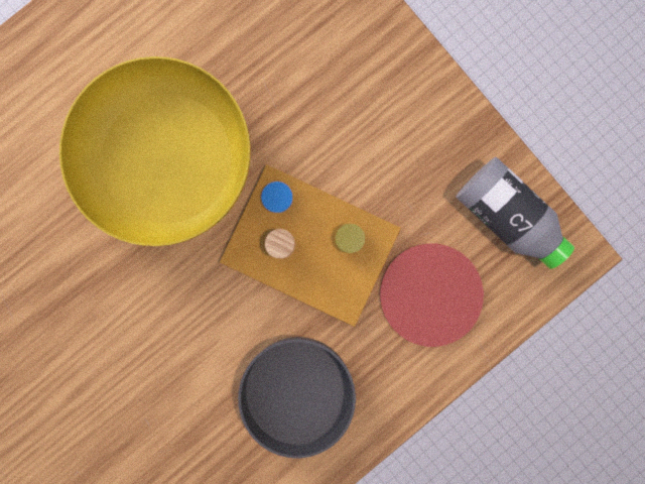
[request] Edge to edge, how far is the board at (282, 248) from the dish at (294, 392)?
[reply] about 27 mm
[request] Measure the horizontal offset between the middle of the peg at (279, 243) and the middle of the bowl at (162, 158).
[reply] about 140 mm
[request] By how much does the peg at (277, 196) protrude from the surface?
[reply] about 7 mm
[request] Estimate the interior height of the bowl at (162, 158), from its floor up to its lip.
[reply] about 38 mm
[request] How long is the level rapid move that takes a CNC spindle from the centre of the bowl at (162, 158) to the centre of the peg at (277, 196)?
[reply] about 115 mm
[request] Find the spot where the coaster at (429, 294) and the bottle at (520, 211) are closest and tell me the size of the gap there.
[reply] about 35 mm
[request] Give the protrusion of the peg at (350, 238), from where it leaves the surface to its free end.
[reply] about 14 mm
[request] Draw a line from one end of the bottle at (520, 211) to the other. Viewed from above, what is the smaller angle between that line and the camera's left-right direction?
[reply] about 43°
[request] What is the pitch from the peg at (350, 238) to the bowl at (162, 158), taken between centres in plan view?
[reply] about 194 mm
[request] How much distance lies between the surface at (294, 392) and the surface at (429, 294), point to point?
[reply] about 162 mm
